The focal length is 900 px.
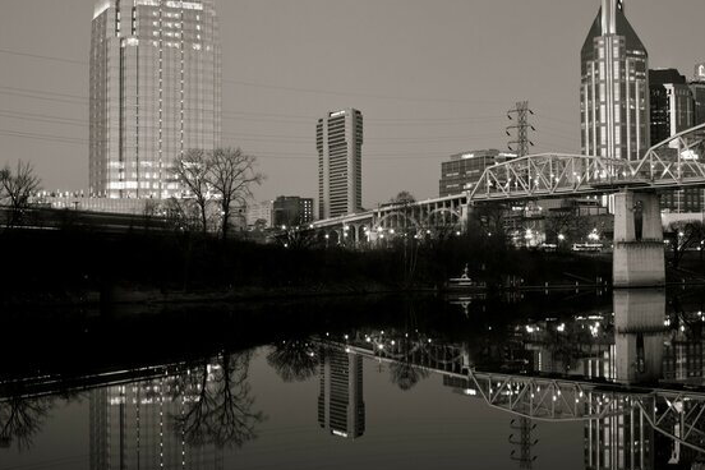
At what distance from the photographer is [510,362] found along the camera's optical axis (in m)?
32.6

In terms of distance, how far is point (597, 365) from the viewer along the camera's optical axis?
3129 cm

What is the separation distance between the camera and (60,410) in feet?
73.9

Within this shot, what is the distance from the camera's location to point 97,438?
1903 cm

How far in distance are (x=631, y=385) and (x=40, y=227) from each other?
206 feet

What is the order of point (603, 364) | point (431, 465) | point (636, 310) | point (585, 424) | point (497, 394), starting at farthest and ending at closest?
point (636, 310) → point (603, 364) → point (497, 394) → point (585, 424) → point (431, 465)

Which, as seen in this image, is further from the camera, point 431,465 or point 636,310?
point 636,310

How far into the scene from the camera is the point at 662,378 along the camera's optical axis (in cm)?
2771

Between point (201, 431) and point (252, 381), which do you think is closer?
point (201, 431)

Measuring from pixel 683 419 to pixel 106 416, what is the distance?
13652 mm

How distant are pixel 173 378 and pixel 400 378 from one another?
7097 millimetres

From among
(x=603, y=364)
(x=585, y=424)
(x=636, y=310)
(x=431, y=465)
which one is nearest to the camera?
(x=431, y=465)

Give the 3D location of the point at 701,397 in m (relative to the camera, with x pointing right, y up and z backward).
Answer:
(9.44, -4.40, -24.29)

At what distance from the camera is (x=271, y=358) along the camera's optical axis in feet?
114

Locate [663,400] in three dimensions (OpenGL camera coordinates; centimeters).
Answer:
(816, -434, -2358)

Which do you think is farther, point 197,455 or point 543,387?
point 543,387

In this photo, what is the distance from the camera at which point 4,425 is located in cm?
2037

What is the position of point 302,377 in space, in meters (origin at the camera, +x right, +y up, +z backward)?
(-1.62, -4.58, -28.88)

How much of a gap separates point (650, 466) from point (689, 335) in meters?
29.1

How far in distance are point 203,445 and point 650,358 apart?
2043cm

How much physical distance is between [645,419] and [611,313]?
1715 inches

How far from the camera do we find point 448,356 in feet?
113

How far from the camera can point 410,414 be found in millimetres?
21871
